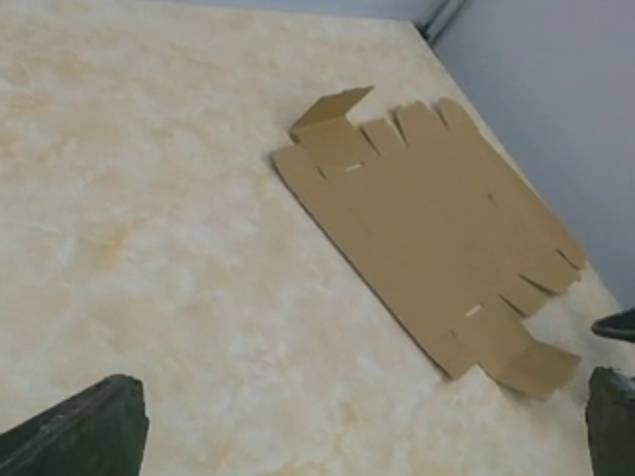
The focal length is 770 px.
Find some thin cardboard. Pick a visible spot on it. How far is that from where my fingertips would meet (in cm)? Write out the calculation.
Where the fingertips would meet: pixel (361, 391), depth: about 14.9 cm
Thin cardboard: pixel (436, 222), depth: about 74.7 cm
Ahead = object depth - fingertip depth = 74.7 - 14.9 = 59.8 cm
Right of the fingertips: about 7.6 cm
Down from the fingertips: about -8.8 cm
Distance = sqrt(ahead^2 + right^2 + down^2) = sqrt(59.8^2 + 7.6^2 + (-8.8)^2) = 60.9 cm
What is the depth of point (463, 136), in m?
0.873
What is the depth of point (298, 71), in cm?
76.8
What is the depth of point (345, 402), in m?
0.559
